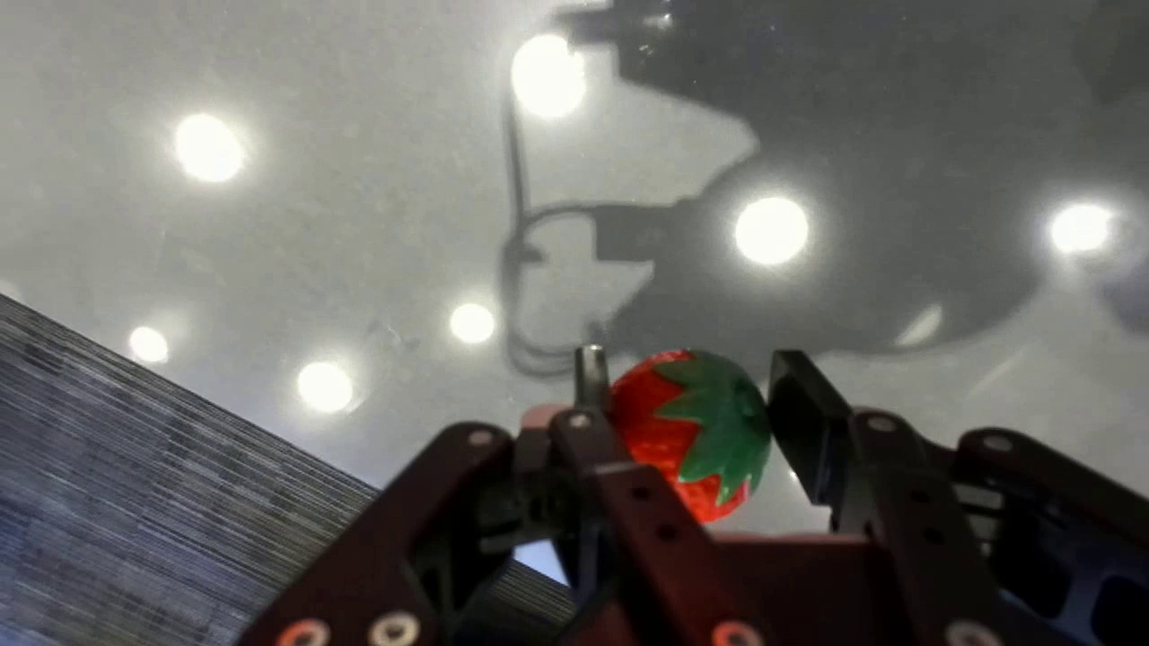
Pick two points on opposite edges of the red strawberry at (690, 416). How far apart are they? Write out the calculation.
Real size ≈ 4.1 cm
Endpoints: (637, 365), (758, 482)
Size in pixels = √((758 - 637)² + (482 - 365)²) = 168 px
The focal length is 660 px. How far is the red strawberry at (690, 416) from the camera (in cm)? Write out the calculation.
Depth = focal length × real size / size in pixels = 660 × 4.1 / 168 = 16.1 cm
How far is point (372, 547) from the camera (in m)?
0.090
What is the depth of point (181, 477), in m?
1.963
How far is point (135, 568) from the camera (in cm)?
220.6
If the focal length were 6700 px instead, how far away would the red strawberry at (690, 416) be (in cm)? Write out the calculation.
Depth = focal length × real size / size in pixels = 6700 × 4.1 / 168 = 163.5 cm
